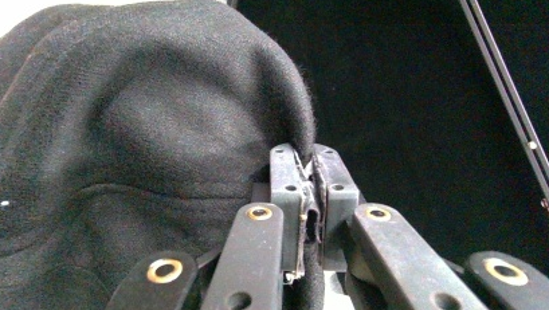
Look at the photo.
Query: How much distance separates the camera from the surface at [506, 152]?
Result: 0.866 metres
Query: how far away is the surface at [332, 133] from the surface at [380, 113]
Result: 0.229 metres
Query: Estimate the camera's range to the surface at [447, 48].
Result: 0.910 metres
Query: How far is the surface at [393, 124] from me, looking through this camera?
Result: 1.076 metres
